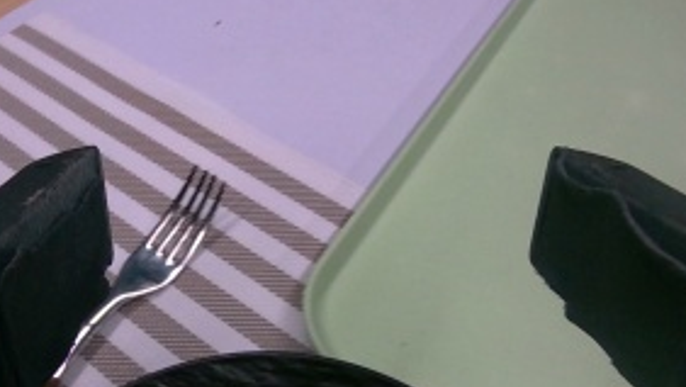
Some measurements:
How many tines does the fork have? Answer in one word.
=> Four
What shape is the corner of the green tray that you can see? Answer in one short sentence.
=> The tray's corner is rounded.
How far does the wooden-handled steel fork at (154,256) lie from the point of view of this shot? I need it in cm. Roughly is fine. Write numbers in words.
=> Twenty-three centimetres
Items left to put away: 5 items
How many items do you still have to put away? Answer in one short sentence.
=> I have 5 items left to put away.
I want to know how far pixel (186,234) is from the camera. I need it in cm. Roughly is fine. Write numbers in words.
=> Twenty-four centimetres
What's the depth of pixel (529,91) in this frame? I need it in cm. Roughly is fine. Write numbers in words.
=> Thirty-two centimetres
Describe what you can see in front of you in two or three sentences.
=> A metal fork lies on a striped mat on the left, with a pale green tray on the right. Behind them is a plain, pale purple surface. My dark gripper fingers show at both sides of the view.
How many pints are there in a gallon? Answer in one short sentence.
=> There are eight pints in a gallon.
